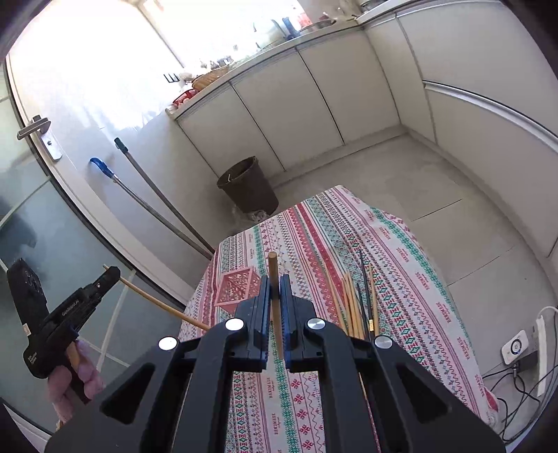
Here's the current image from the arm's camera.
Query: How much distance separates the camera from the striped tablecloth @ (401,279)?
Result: 32.4 centimeters.
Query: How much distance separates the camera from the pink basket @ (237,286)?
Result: 44.3 centimeters.
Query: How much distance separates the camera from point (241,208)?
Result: 117.7 centimeters.
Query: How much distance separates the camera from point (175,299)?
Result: 58.9 centimeters.
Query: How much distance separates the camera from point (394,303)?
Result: 30.3 centimeters.
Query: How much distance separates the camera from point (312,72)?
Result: 89.7 centimeters.
